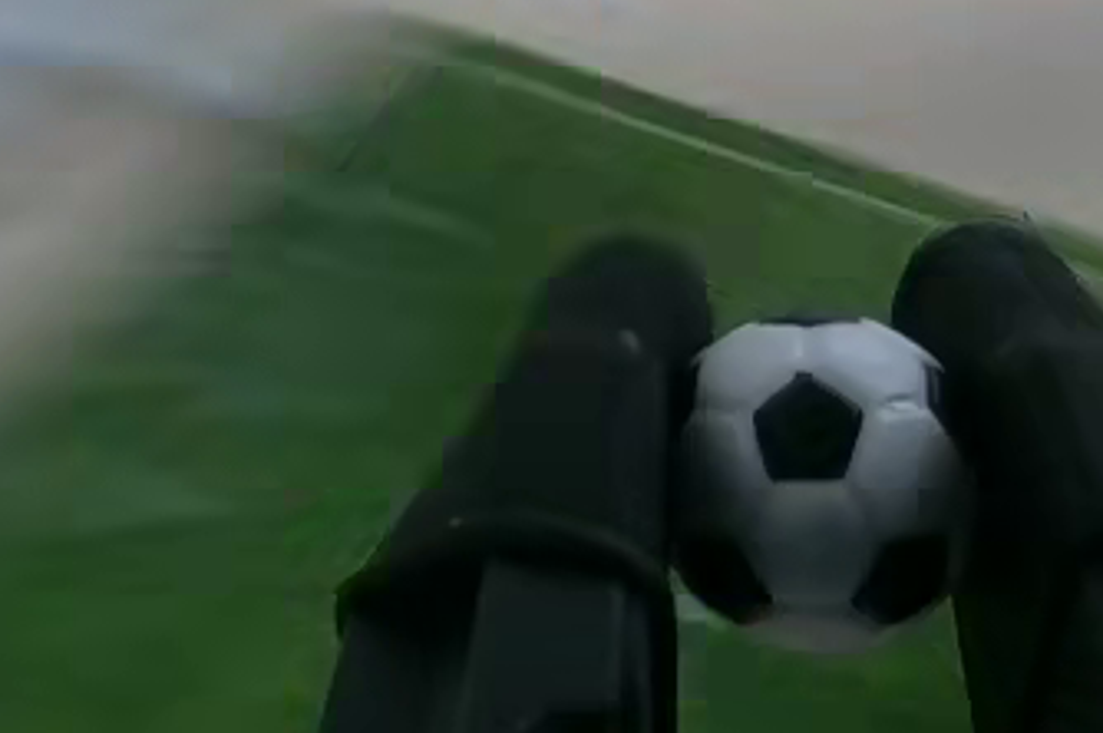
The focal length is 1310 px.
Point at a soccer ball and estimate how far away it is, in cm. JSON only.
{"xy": [820, 513], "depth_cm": 7.7}
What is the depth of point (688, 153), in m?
0.280
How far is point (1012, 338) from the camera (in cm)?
8.0
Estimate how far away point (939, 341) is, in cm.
8.6
